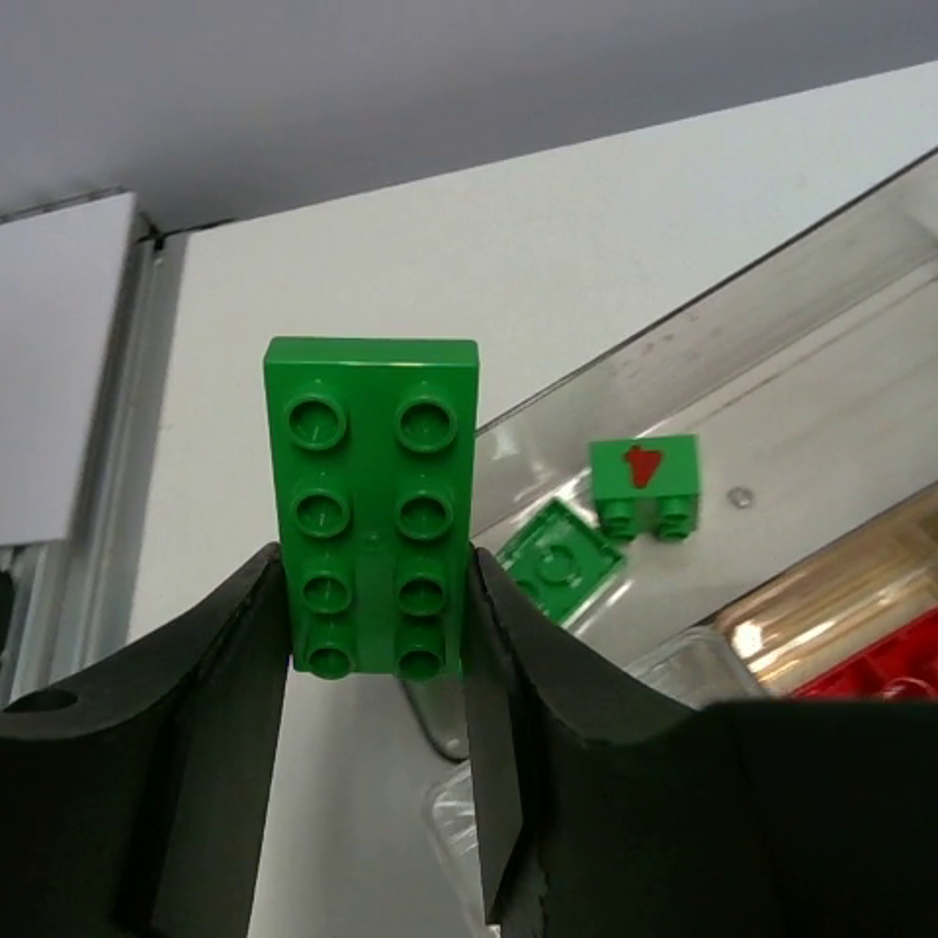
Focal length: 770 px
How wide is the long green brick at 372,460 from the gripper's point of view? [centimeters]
roughly 3.1cm
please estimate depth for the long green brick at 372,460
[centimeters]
Its depth is about 11.9cm.
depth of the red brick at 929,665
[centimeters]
Estimated at 19.1cm.
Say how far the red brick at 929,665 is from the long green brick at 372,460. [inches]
Around 6.4in.
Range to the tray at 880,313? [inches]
That's 10.0in.
